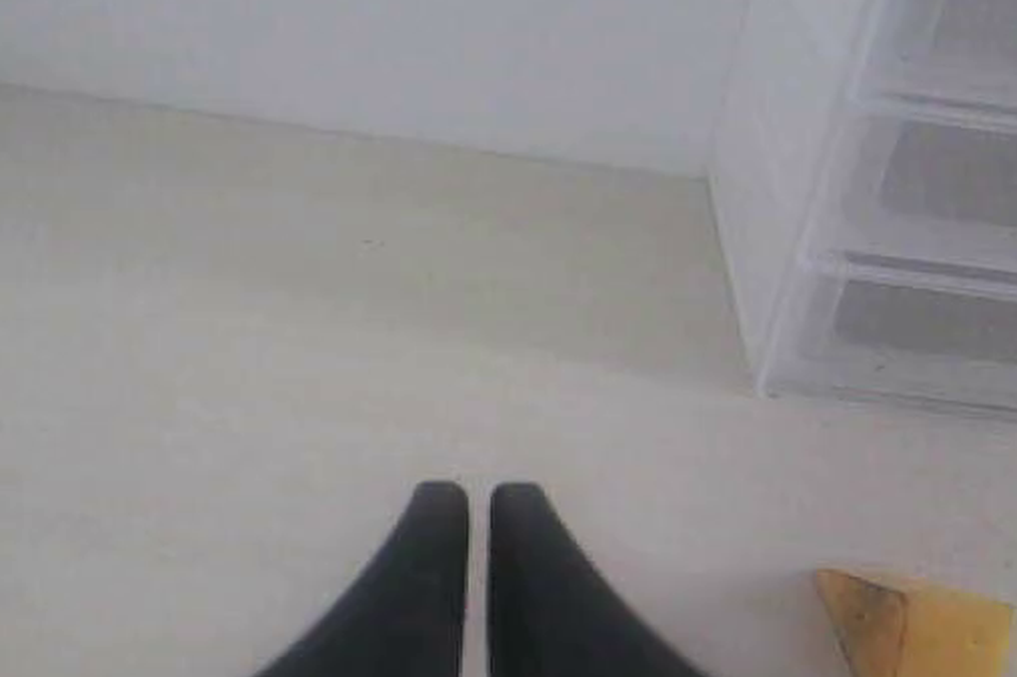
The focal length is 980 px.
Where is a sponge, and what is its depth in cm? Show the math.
Position in the image: (917, 657)
Opposite edges: (842, 653), (1001, 676)
Size in pixels = √((1001 − 842)² + (676 − 653)²) = 161 px
Physical size ≈ 5.1 cm
Depth = focal length × physical size ÷ size in pixels = 980 × 5.1 ÷ 161 = 31.0 cm
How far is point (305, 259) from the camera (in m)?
0.545
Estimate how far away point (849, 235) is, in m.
0.431
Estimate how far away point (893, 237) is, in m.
0.432
